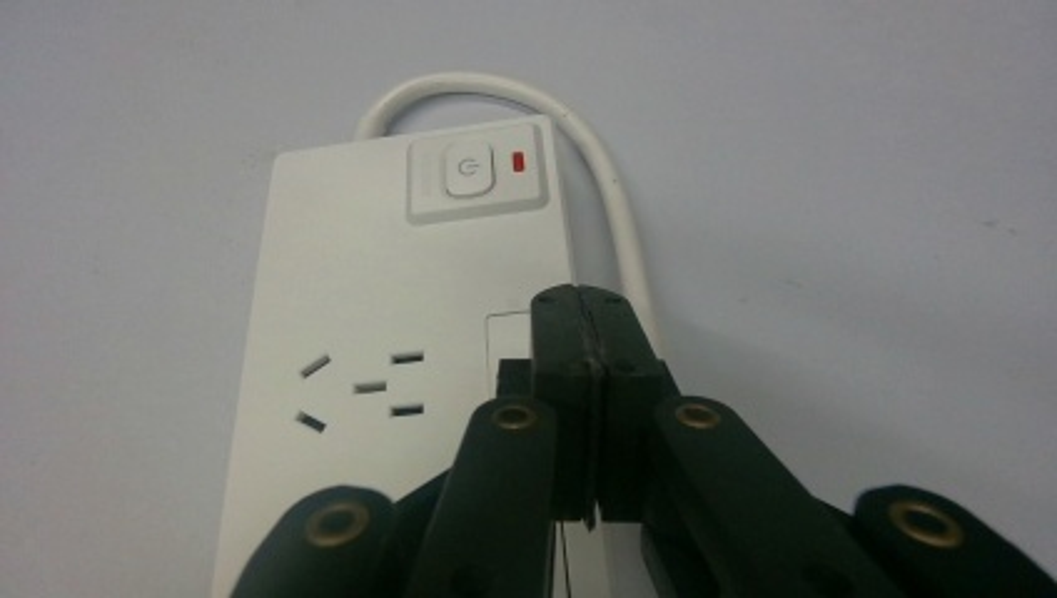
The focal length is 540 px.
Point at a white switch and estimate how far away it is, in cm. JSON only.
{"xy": [467, 155], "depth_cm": 14.9}
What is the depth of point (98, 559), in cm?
14.3
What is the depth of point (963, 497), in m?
0.126
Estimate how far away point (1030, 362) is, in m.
0.136
